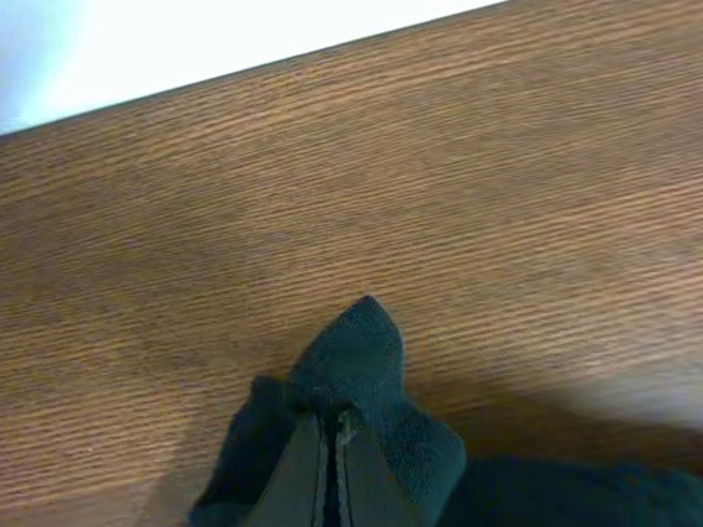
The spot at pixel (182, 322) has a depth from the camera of eighteen centimetres.
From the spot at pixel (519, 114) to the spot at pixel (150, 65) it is fourteen centimetres.
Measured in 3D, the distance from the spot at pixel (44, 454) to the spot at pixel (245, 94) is sixteen centimetres.
